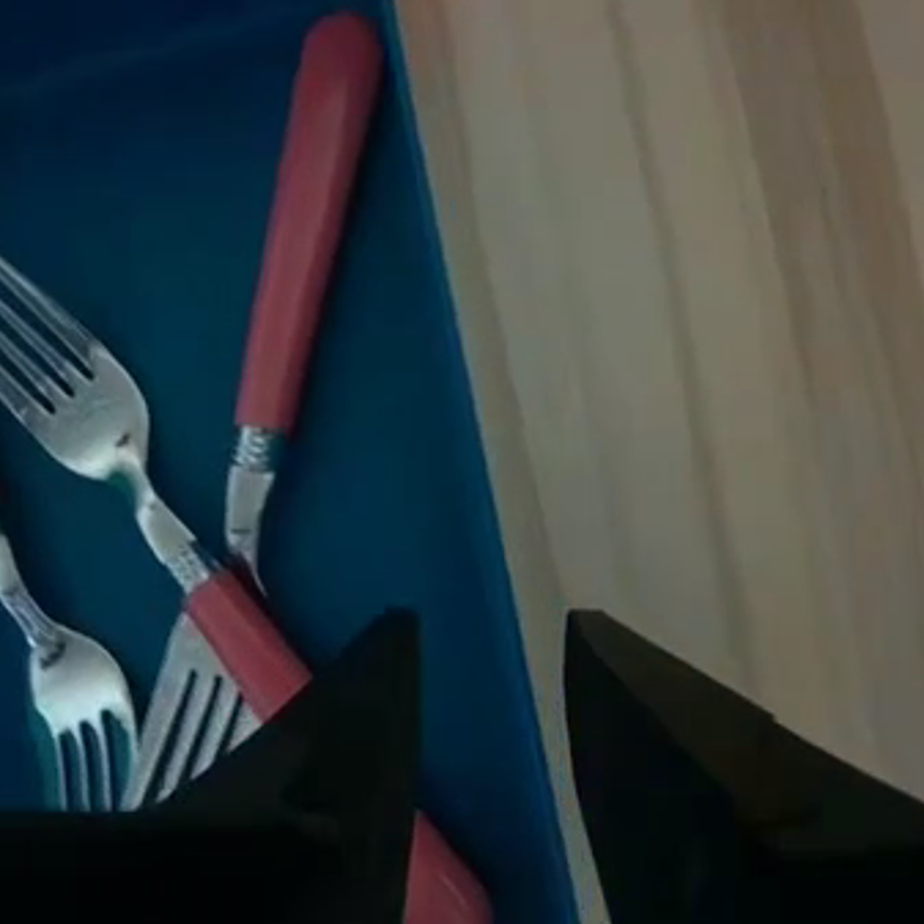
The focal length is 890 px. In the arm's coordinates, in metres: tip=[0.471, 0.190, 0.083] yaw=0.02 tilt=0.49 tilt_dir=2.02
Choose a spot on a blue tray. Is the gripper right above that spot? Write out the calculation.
Blue tray: pixel (456, 412)
Spot straight below the gripper: (567, 624)
Gap right in the picture ~ -0.024 m
Gap up in the picture ~ 0.046 m
Picture right, in the arm's axes = (cos(yaw), sin(yaw)) = (cos(0.02), sin(0.02)) = (1.000, 0.020)
Picture up, in the arm's axes = (-sin(yaw), cos(yaw)) = (-0.020, 1.000)
Move = gap right * picture right + gap up * picture up = -0.024 * (1.000, 0.020) + 0.046 * (-0.020, 1.000) = (-0.025, 0.046) m
New position = tip + move = (0.471, 0.190) + (-0.025, 0.046) = (0.446, 0.236) m
Distance to move = sqrt((-0.025)**2 + 0.046**2) = 0.052 m
Lined up (within 0.02 m)? 0.052 >= 0.02, so no
